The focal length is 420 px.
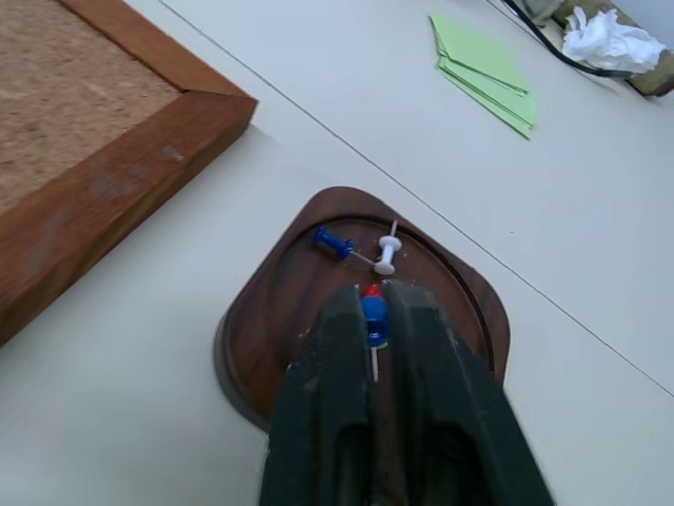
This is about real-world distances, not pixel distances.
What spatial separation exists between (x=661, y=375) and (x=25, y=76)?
301 millimetres

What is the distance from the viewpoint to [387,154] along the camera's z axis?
199mm

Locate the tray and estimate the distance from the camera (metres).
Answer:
(276,317), 0.121 metres

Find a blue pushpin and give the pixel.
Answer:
[374,322]

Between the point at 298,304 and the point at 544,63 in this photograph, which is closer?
the point at 298,304

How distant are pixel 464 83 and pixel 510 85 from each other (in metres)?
0.054

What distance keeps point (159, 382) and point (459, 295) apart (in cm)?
10.9

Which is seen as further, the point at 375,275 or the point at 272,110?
the point at 272,110

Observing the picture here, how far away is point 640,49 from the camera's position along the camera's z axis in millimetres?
410

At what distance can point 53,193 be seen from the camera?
0.343ft

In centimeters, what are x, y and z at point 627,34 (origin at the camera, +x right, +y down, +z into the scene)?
(29.8, -22.1, 41.1)

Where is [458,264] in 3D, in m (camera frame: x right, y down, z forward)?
(0.051, 0.004, 0.164)

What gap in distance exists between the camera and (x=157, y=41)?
14.9cm

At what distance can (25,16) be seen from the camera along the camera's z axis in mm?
132

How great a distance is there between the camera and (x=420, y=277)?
15.5 cm

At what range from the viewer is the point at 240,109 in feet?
0.487

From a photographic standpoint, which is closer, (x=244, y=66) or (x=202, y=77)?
(x=202, y=77)

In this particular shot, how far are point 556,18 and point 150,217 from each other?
1.629 feet

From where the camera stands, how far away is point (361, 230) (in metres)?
0.154
